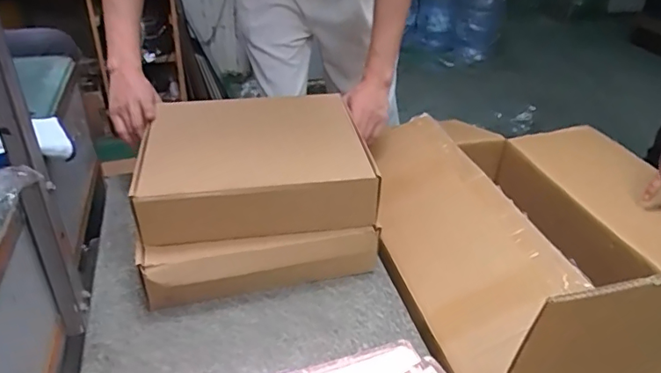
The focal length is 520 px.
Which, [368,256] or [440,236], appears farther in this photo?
[440,236]

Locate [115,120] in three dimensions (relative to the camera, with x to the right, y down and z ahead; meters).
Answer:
(-0.357, -0.110, 0.866)

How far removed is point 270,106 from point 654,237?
692 mm

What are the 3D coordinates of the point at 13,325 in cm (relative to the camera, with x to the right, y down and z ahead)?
(-29.4, 12.9, 48.4)

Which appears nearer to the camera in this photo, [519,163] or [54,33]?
[519,163]

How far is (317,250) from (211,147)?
9.22 inches

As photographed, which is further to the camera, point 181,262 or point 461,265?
point 461,265

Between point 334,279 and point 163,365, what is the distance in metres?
0.257

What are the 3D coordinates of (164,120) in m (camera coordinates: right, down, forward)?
(-0.256, -0.103, 0.806)

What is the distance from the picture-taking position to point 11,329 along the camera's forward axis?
1.577 ft

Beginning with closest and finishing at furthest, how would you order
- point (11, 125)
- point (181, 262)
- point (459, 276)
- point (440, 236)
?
point (11, 125)
point (181, 262)
point (459, 276)
point (440, 236)

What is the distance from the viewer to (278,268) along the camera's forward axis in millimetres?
713

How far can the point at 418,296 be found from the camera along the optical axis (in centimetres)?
77.2

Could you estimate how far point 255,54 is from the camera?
1.230 metres

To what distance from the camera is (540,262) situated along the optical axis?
2.284 ft

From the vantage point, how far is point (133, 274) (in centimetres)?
74.8

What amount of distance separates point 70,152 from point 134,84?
33.8 cm

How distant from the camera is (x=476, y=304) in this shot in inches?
27.49

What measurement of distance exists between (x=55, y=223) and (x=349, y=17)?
33.39 inches

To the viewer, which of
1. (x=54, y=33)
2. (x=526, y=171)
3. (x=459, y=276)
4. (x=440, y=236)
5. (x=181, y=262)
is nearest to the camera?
(x=181, y=262)

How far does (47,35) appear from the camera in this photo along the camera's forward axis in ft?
5.151

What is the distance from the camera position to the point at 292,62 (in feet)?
4.156

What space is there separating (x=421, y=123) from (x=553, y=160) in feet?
0.939
